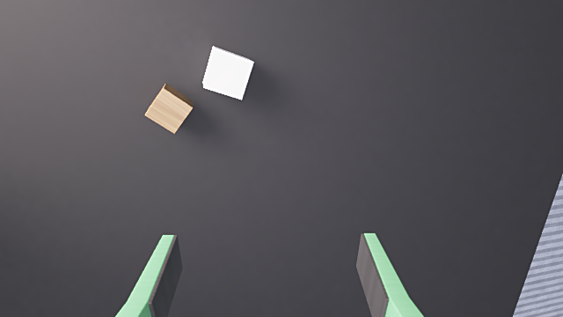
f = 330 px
[request] How far is the cube at [170, 108] laterally from where the fingertips are?
Options: 99 mm to the left | 99 mm to the right
[reply] 99 mm to the left
[request] Looking at the image, how far left or right of the fingertips is the cube at [227, 73]?
Options: 41 mm to the left | 41 mm to the right
[reply] 41 mm to the left
[request] Shift the hand to face the spot at [5, 62]: how much over and up or down?
Options: 245 mm to the right and 28 mm down | 245 mm to the right and 28 mm up | 245 mm to the left and 28 mm up | 245 mm to the left and 28 mm down
[reply] 245 mm to the left and 28 mm up
[request] Relative to the TCP, is the spot at [127, 242] off to the right?
Options: No | Yes
[reply] No
